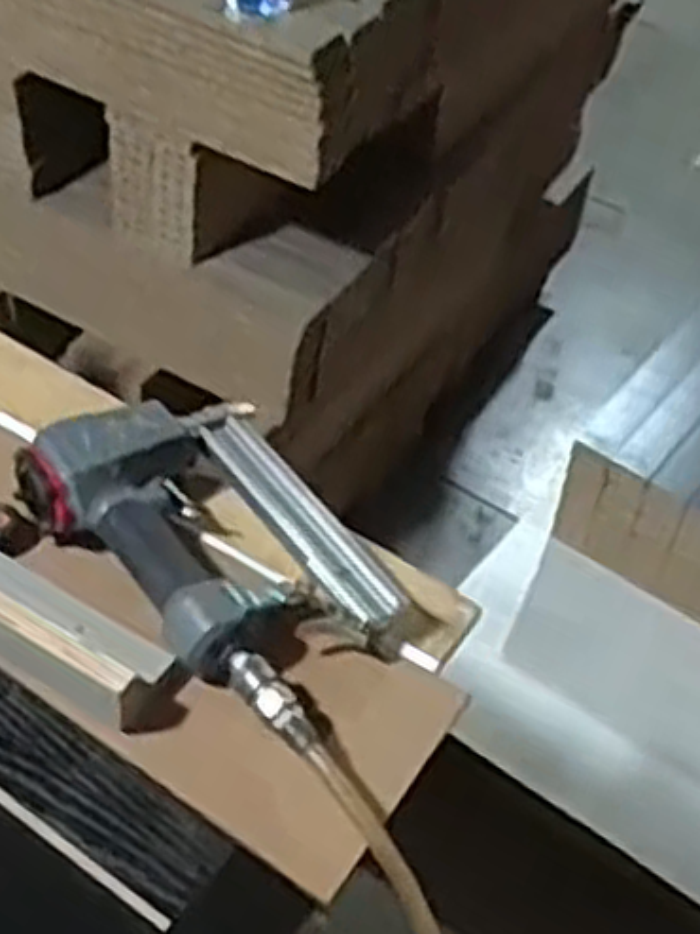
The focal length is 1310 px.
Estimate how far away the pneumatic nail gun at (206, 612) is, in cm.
84.1
